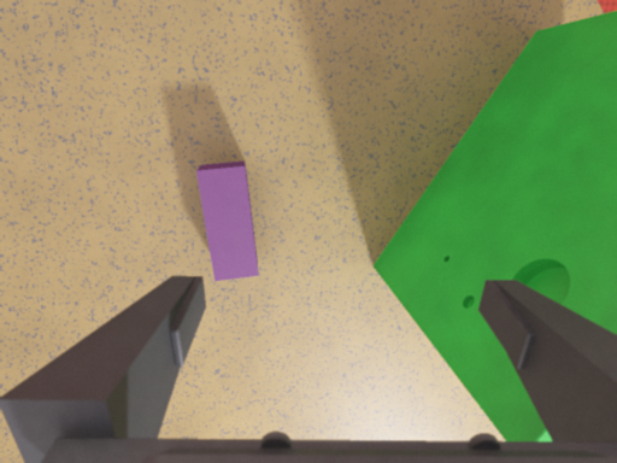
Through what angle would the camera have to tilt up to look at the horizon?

About 70 degrees.

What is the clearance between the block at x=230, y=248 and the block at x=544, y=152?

About 9 cm.

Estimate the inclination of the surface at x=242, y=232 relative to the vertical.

About 90 degrees.

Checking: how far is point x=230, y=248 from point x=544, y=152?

About 19 cm.

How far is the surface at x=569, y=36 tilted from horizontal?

About 90 degrees.

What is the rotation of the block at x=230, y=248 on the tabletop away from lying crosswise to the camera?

About 86 degrees.

